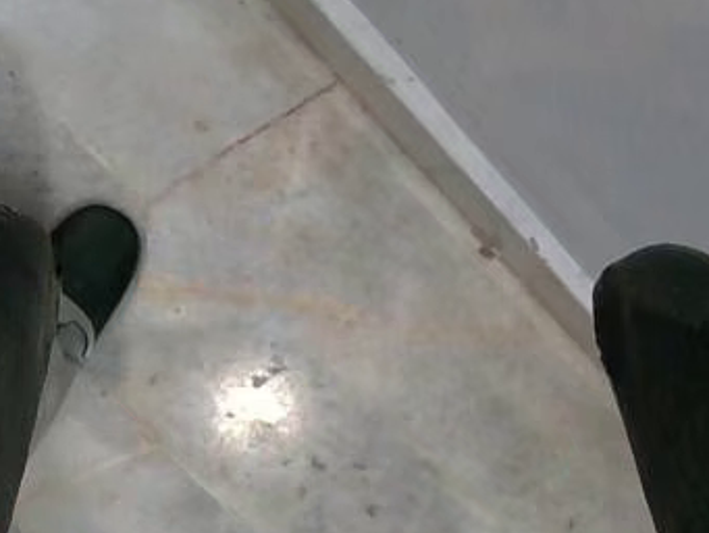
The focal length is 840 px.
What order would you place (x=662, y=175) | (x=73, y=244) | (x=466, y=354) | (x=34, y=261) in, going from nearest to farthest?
(x=34, y=261)
(x=662, y=175)
(x=73, y=244)
(x=466, y=354)

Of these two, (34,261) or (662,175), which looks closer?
(34,261)

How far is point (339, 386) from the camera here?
65.7 cm

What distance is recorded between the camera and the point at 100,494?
0.625 meters

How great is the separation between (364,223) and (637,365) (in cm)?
55.3

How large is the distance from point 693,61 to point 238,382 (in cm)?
42.4

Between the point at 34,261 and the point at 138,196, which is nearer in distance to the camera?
the point at 34,261

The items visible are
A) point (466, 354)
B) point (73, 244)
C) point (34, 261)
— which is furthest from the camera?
point (466, 354)

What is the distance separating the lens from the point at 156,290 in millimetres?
618

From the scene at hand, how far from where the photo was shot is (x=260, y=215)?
24.73 inches

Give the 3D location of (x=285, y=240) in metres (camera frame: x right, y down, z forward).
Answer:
(-0.053, -0.019, 0.634)

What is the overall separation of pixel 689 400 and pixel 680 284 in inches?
0.53

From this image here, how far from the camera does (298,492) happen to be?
0.659 meters

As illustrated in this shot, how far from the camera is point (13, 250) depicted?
87 mm

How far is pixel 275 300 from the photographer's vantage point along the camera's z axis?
63.8 cm

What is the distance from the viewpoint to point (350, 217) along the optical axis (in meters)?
0.642

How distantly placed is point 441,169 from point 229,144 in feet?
0.513

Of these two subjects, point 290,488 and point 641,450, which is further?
point 290,488

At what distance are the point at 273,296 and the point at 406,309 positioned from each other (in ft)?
0.344

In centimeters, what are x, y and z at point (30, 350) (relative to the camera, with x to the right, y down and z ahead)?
(-3.4, 0.9, 8.5)

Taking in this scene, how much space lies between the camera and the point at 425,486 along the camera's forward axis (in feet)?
2.236

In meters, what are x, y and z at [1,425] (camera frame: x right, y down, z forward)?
(-0.033, 0.015, 0.076)

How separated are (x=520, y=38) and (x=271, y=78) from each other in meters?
0.266
